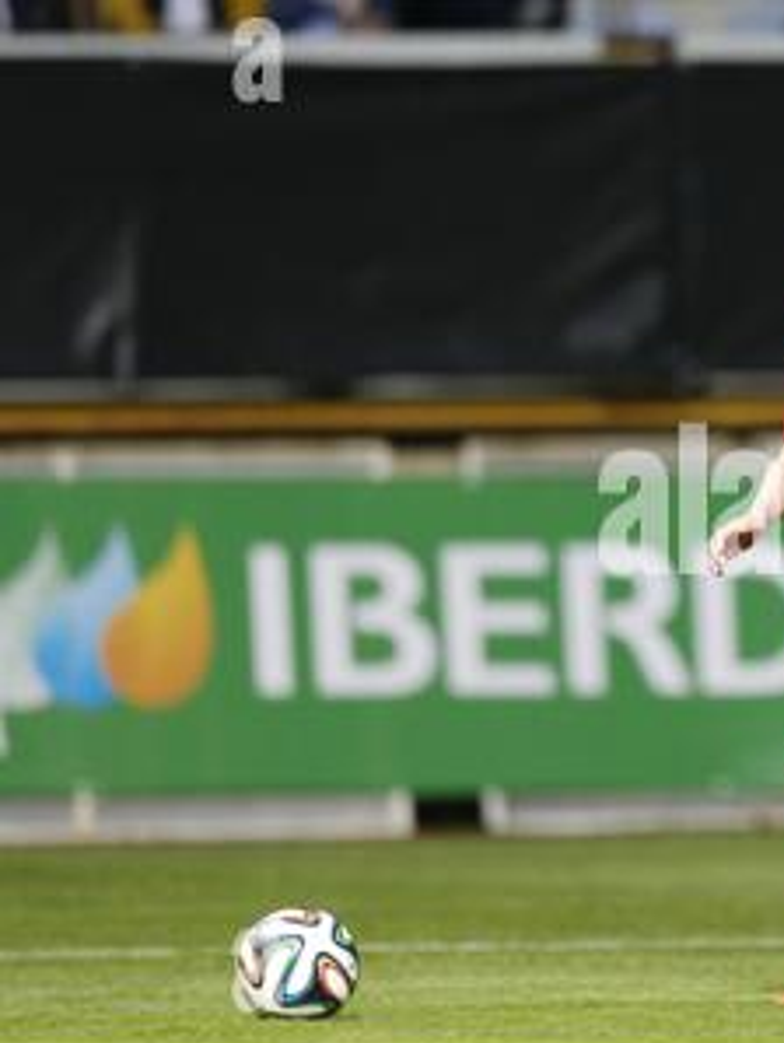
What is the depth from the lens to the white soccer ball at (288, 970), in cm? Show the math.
Edges: (232, 962), (361, 962)
Actual span parallel to the image plane ≈ 31.8 cm
Span in the image = 361 − 232 = 129 px
Focal length ≈ 4120 px
Distance = focal length × actual span / span in the image = 4120 × 31.8 / 129 = 1015.6 cm
